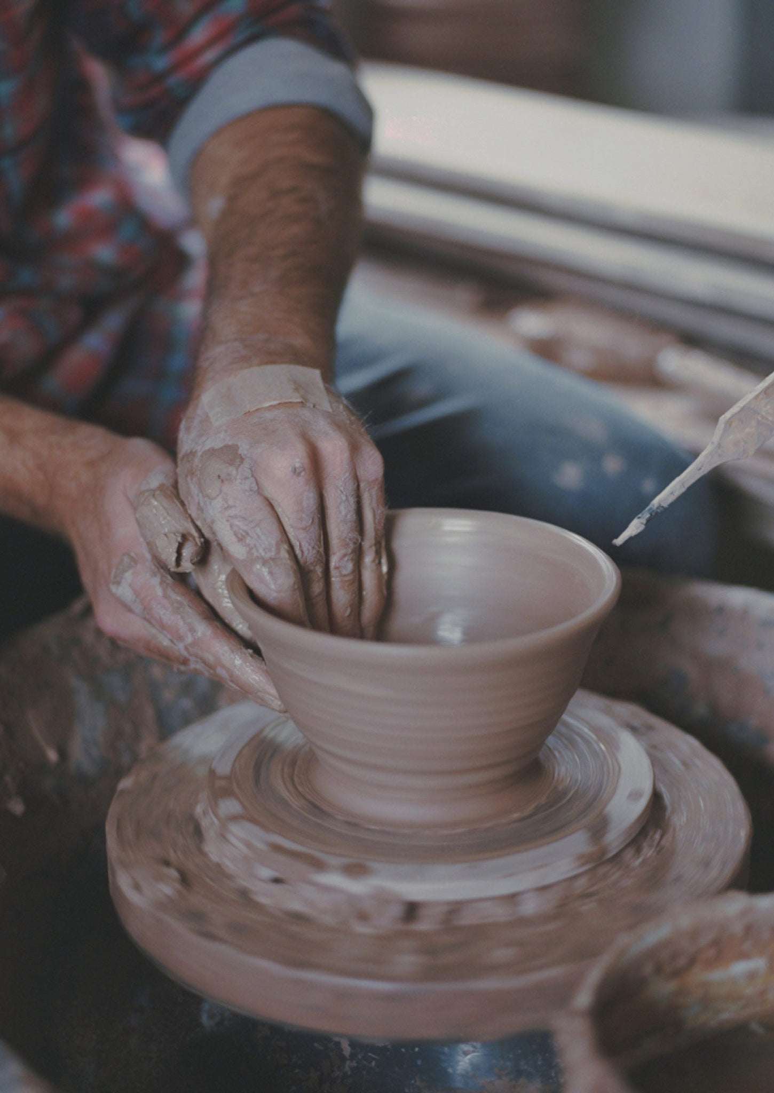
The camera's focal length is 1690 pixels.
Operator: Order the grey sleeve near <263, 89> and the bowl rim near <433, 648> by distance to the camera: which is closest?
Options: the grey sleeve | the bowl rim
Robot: the bowl rim
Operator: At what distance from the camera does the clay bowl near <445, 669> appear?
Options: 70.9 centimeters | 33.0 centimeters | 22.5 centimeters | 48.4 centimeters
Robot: 70.9 centimeters
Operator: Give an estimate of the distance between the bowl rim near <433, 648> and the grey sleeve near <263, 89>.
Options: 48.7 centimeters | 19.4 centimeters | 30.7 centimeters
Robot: 48.7 centimeters
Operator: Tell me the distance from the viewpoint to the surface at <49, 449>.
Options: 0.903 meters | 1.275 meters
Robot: 0.903 meters
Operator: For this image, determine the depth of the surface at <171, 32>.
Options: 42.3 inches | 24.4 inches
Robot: 42.3 inches
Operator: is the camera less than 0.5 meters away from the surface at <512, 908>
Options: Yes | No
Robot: No
